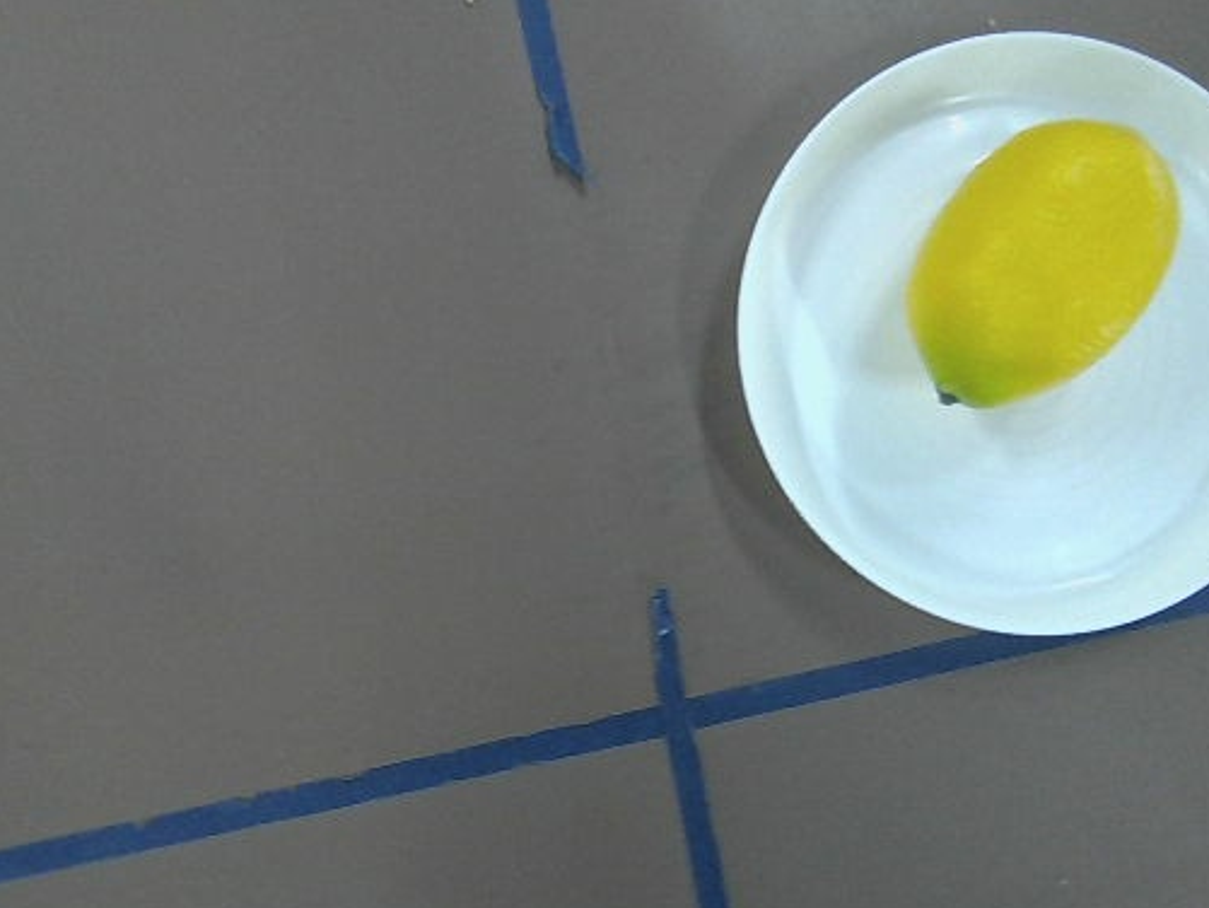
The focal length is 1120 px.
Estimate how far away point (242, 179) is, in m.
0.36
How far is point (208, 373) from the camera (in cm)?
35.2
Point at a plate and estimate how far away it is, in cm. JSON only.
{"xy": [1065, 510], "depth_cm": 35.8}
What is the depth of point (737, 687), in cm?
35.3
